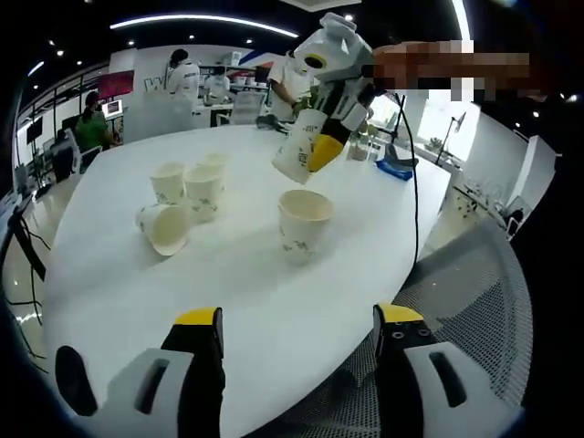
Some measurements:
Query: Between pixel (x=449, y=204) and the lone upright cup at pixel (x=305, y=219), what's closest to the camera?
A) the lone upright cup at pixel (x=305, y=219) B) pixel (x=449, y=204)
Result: A) the lone upright cup at pixel (x=305, y=219)
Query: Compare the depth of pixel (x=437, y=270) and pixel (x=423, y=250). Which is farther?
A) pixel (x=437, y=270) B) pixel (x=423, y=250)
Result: B) pixel (x=423, y=250)
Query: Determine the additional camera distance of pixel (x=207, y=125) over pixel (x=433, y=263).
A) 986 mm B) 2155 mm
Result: B) 2155 mm
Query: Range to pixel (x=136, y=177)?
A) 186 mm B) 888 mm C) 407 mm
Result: C) 407 mm
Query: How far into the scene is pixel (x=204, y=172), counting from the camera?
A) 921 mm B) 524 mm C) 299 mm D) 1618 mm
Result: C) 299 mm
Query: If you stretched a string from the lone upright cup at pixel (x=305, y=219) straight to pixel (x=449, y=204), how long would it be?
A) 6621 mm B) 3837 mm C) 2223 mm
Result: B) 3837 mm
